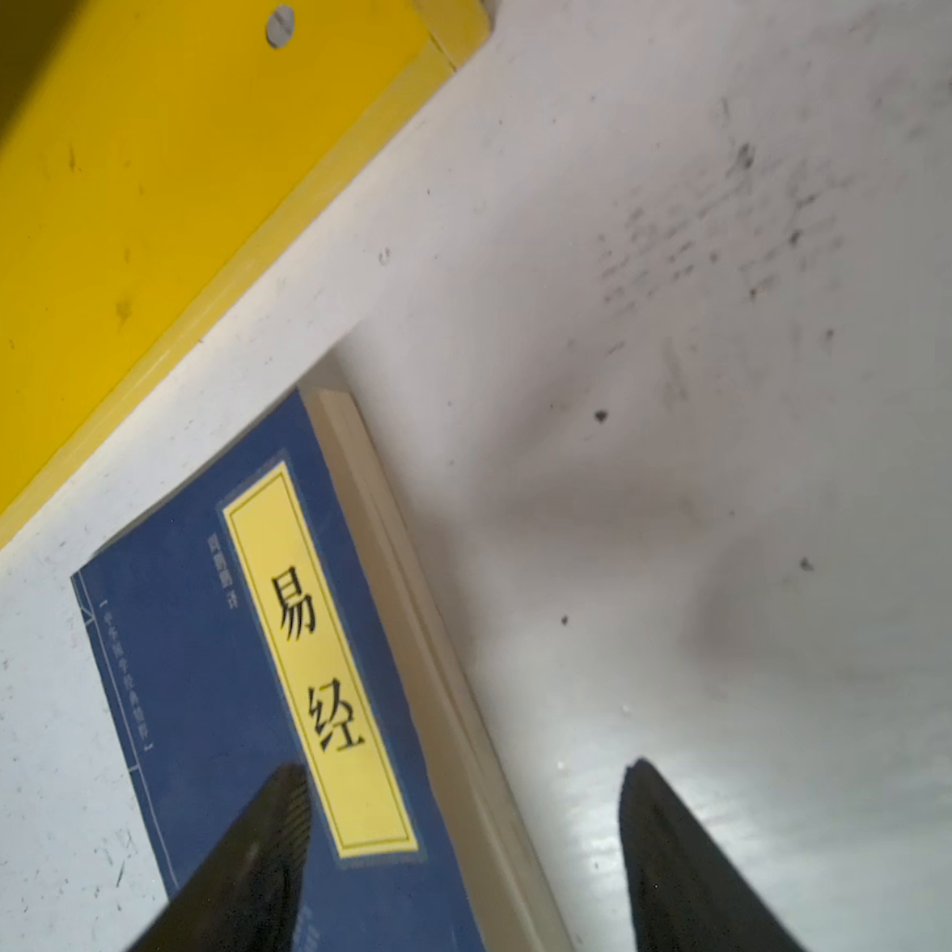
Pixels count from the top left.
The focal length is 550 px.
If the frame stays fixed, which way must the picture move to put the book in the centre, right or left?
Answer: Right
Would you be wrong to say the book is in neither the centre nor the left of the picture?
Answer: Yes
